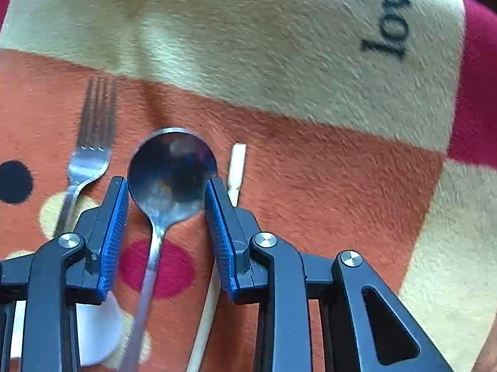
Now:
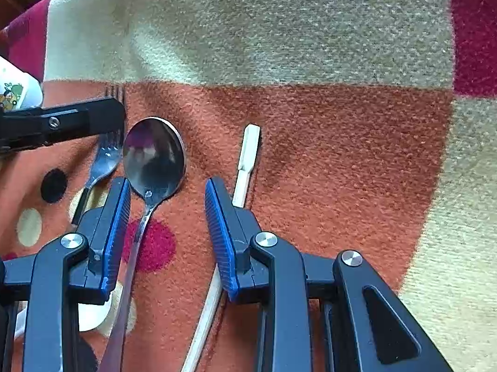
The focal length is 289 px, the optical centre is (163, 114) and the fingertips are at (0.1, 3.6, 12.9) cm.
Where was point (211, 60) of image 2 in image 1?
[241, 78]
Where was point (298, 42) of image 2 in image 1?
[337, 86]
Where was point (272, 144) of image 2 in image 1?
[300, 176]
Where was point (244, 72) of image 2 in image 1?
[275, 99]
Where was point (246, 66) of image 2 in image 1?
[279, 94]
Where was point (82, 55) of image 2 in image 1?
[60, 29]
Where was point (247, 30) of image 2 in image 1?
[289, 60]
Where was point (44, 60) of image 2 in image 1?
[3, 23]
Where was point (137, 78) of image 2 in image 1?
[137, 74]
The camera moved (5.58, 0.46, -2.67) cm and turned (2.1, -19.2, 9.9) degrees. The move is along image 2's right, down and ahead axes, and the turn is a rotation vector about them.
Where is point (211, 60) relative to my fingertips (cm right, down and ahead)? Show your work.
Same point in image 1: (241, 78)
Lens distortion: small
With the camera's turn undone = (241, 78) rotated by (-2.1, 19.2, -9.9) degrees = (351, 60)
Disparity in x = 351 - 211 = 140 px
Pixels from centre = 351 - 163 = 188 px
Depth = (focal length * move right - pixels from centre * move ahead) / disparity = (289 * 5.58 - 188 * (-2.67)) / 140 = (1612.62 - (-501.96)) / 140 = 2114.58 / 140 = 15.1 cm
Right of the camera = (x - centre x) * depth / focal length = (211 - 163) * 15.1 / 289 = 2.5 cm
Down from the camera = (y - centre y) * depth / focal length = (60 - 114) * 15.1 / 289 = -2.8 cm
Offset = (right, down, depth) - fingertips = (2.5, -2.8, 15.1) - (0.1, 3.6, 12.9) = (2.4, -6.4, 2.2) cm
If I closed now, would that point be between the fingertips? no
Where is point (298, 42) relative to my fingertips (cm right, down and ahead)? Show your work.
Same point in image 1: (337, 86)
Lens distortion: too large to triangulate
Depth by eye: about 11.3 cm
Right of the camera: about 5.9 cm
Down from the camera: about -3.1 cm
Offset = (right, down, depth) - fingertips = (5.9, -3.1, 11.3) - (0.1, 3.6, 12.9) = (5.8, -6.7, -1.6) cm
If I closed now, would that point be between the fingertips? no
